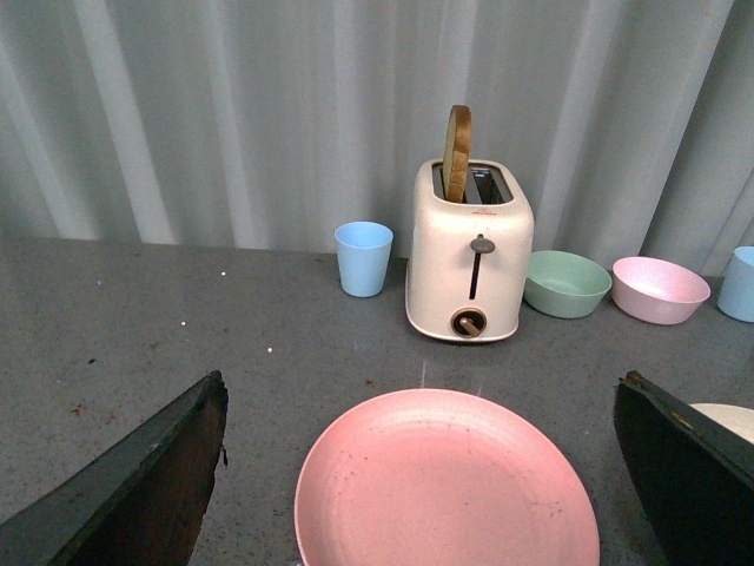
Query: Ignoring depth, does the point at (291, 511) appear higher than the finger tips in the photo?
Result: No
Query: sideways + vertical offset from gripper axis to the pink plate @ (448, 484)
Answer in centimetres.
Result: Right by 5.2 cm, down by 27.1 cm
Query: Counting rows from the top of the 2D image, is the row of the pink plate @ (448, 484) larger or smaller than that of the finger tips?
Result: Larger
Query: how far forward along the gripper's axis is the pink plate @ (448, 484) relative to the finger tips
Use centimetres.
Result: 18.3 cm
